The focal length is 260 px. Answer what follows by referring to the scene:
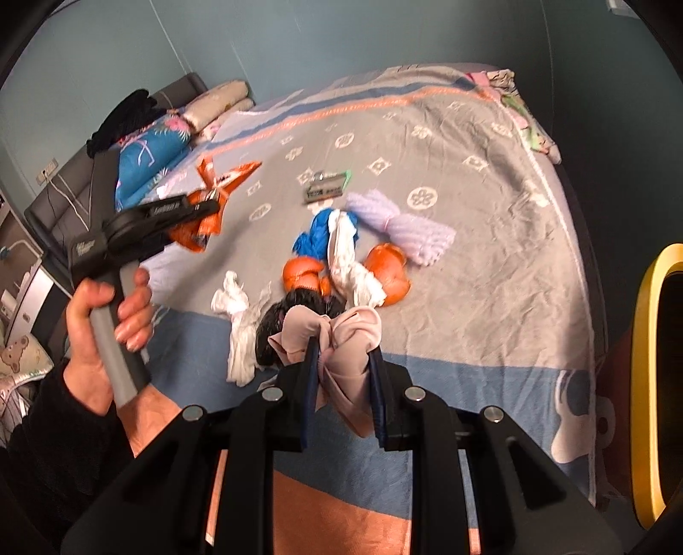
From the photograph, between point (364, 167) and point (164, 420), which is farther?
point (364, 167)

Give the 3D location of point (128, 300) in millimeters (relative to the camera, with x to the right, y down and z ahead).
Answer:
(-182, 20, 166)

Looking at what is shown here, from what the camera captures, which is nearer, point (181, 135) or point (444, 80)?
point (444, 80)

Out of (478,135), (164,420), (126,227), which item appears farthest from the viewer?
(478,135)

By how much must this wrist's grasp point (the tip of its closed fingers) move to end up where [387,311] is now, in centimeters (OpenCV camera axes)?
(4.1, -0.4, 11.9)

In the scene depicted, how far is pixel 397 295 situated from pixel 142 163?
1509mm

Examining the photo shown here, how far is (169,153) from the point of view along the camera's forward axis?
45.93 inches

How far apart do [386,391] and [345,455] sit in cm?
13.6

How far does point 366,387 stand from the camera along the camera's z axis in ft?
0.342

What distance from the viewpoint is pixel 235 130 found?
0.893 metres

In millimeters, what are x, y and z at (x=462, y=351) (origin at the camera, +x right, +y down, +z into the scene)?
(99, 61, 195)

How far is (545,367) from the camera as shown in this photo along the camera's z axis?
0.154 m

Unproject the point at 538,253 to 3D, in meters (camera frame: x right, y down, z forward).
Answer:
(0.201, -0.024, 0.214)

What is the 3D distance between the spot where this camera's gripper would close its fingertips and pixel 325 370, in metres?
0.021

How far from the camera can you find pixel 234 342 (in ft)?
0.818

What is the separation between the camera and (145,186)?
1135mm

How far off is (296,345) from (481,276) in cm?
19.3

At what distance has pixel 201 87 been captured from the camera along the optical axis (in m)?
1.635

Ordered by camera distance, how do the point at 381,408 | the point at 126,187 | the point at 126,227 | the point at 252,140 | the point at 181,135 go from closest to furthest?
the point at 381,408, the point at 126,227, the point at 252,140, the point at 126,187, the point at 181,135

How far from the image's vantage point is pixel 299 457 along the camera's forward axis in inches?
7.00

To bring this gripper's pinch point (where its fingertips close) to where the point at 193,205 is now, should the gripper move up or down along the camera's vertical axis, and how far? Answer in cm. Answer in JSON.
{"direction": "up", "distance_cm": 10.9}

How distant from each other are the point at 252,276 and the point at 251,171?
144 mm

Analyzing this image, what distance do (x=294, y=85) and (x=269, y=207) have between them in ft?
5.403

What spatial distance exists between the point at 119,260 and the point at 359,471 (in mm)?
256

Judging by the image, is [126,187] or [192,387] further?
[126,187]

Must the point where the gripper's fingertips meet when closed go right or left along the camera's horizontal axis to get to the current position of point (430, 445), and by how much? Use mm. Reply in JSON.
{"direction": "right", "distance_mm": 21}

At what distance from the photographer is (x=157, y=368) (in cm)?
29.3
